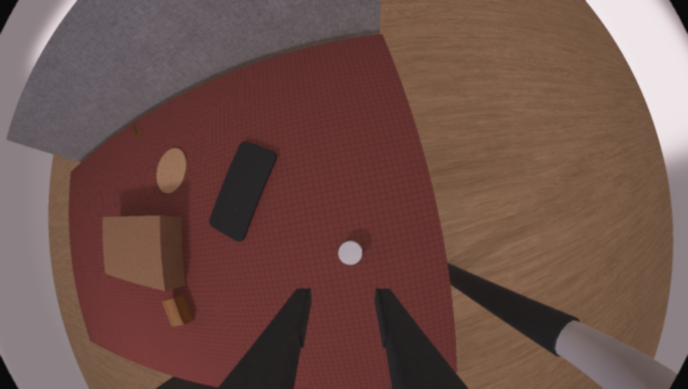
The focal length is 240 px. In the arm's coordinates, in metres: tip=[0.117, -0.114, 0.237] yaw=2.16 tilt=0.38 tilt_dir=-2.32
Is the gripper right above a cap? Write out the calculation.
Cap: pixel (350, 252)
Where the gripper would land: (357, 249)
Gap right in the picture ≈ -0.011 m
Gap up in the picture ≈ -0.005 m
Picture right, in the arm's axes = (cos(yaw), sin(yaw)) = (cos(2.16), sin(2.16)) = (-0.556, 0.831)
Picture up, in the arm's axes = (-sin(yaw), cos(yaw)) = (-0.831, -0.556)
Move = gap right × picture right + gap up × picture up = -0.011 × (-0.556, 0.831) + (-0.005) × (-0.831, -0.556) = (0.010, -0.006) m
Goal = tip + move = (0.117, -0.114) + (0.010, -0.006) = (0.127, -0.120) m
Distance to move = √(0.010² + (-0.006)²) = 0.012 m
Lined up (within 0.02 m)? 0.012 < 0.02, so yes
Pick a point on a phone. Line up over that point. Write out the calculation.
Phone: pixel (242, 190)
Where the gripper would land: (357, 249)
Gap right in the picture ≈ -0.187 m
Gap up in the picture ≈ 0.086 m
Picture right, in the arm's axes = (cos(yaw), sin(yaw)) = (cos(2.16), sin(2.16)) = (-0.556, 0.831)
Picture up, in the arm's axes = (-sin(yaw), cos(yaw)) = (-0.831, -0.556)
Move = gap right × picture right + gap up × picture up = -0.187 × (-0.556, 0.831) + 0.086 × (-0.831, -0.556) = (0.033, -0.203) m
Goal = tip + move = (0.117, -0.114) + (0.033, -0.203) = (0.150, -0.317) m
Distance to move = √(0.033² + (-0.203)²) = 0.206 m
Lined up already (within 0.02 m)? 0.206 ≥ 0.02, so no
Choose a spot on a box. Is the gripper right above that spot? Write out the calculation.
Box: pixel (144, 250)
Where the gripper would land: (357, 249)
Gap right in the picture ≈ -0.377 m
Gap up in the picture ≈ -0.028 m
Picture right, in the arm's axes = (cos(yaw), sin(yaw)) = (cos(2.16), sin(2.16)) = (-0.556, 0.831)
Picture up, in the arm's axes = (-sin(yaw), cos(yaw)) = (-0.831, -0.556)
Move = gap right × picture right + gap up × picture up = -0.377 × (-0.556, 0.831) + (-0.028) × (-0.831, -0.556) = (0.233, -0.298) m
Goal = tip + move = (0.117, -0.114) + (0.233, -0.298) = (0.350, -0.412) m
Distance to move = √(0.233² + (-0.298)²) = 0.378 m
Lined up (within 0.02 m)? 0.378 ≥ 0.02, so no
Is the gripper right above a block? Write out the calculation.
Block: pixel (178, 310)
Where the gripper would land: (357, 249)
Gap right in the picture ≈ -0.319 m
Gap up in the picture ≈ -0.138 m
Picture right, in the arm's axes = (cos(yaw), sin(yaw)) = (cos(2.16), sin(2.16)) = (-0.556, 0.831)
Picture up, in the arm's axes = (-sin(yaw), cos(yaw)) = (-0.831, -0.556)
Move = gap right × picture right + gap up × picture up = -0.319 × (-0.556, 0.831) + (-0.138) × (-0.831, -0.556) = (0.292, -0.188) m
Goal = tip + move = (0.117, -0.114) + (0.292, -0.188) = (0.409, -0.302) m
Distance to move = √(0.292² + (-0.188)²) = 0.347 m
Lined up (within 0.02 m)? 0.347 ≥ 0.02, so no
